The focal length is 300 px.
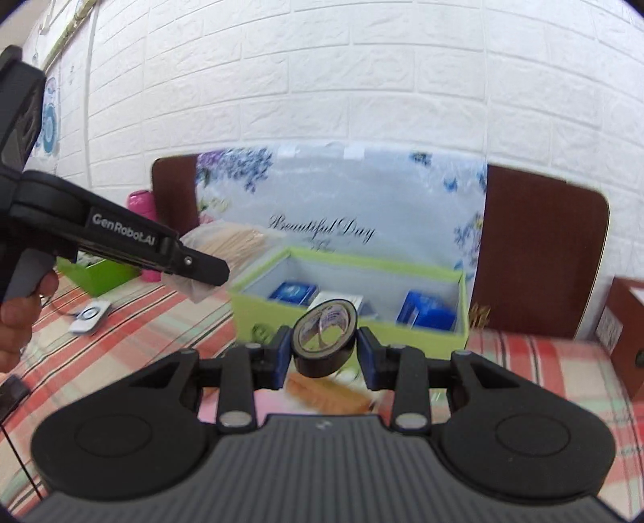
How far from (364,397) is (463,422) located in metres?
0.233

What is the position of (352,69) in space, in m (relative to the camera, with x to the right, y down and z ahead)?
(0.044, -0.281, 0.376)

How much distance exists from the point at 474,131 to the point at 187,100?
0.518m

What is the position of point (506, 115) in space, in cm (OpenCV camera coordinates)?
(25.4, -20.0, 32.1)

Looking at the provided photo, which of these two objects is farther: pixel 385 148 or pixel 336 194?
pixel 336 194

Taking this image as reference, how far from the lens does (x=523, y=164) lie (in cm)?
33.5

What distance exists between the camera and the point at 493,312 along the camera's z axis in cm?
39.8

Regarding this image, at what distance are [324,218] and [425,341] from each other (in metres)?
0.247

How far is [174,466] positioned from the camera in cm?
3.9

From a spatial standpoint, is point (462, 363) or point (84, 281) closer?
point (462, 363)

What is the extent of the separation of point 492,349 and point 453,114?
33.0 centimetres

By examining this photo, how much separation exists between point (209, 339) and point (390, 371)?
365 mm

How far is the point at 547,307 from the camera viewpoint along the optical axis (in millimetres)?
359

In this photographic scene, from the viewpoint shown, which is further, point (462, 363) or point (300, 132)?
point (300, 132)

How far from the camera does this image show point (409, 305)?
0.379m

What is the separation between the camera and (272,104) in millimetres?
439

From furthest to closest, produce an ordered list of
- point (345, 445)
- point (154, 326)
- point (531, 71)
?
1. point (154, 326)
2. point (531, 71)
3. point (345, 445)

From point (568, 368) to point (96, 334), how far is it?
2.361 ft

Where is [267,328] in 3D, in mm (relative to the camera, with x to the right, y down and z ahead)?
(-66, 82, 349)

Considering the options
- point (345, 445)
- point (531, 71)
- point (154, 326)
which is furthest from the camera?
point (154, 326)

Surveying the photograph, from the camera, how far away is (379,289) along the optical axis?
444 millimetres

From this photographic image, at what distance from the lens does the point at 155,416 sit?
5.1 cm

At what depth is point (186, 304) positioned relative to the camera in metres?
0.484
